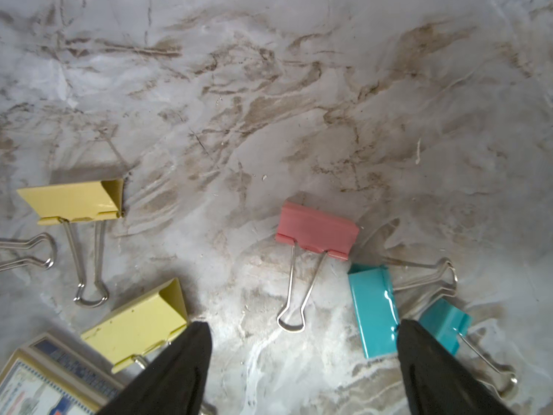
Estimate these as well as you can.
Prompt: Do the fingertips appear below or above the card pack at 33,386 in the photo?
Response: In the photo, the fingertips are above the card pack at 33,386.

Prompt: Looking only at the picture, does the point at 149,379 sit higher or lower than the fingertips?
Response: The point at 149,379 is lower in the picture.

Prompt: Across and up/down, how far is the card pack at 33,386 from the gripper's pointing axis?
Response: It's 16.3 centimeters to the left and 7.5 centimeters down in the gripper's frame.

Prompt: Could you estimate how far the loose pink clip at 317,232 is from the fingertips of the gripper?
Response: 7.0 centimeters away.

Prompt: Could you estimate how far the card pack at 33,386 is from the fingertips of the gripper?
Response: 18.0 centimeters away.

